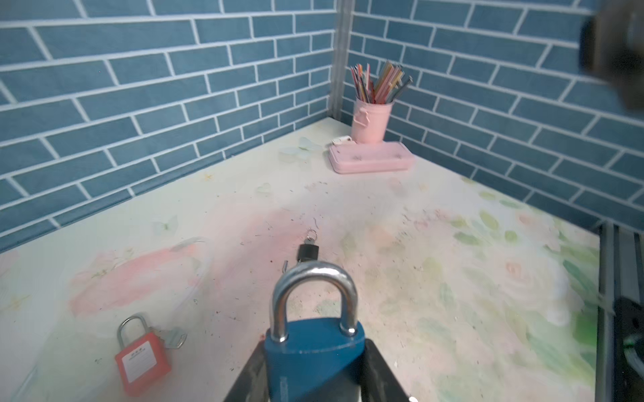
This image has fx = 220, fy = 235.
Prompt: So how far away from us is the shackle seen at [307, 271] in this picture? Report lengths in cm.
Response: 8cm

Prompt: Is the pink cup seen at [370, 115]'s width bigger than 20cm?
Response: No

Prompt: What is the depth value of the pink cup seen at [370, 115]? Report lengths in cm.
Response: 56cm

Prompt: How far into the scene is the red padlock seen at [142, 360], counting from the camera? Report lengths in cm.
Response: 25cm

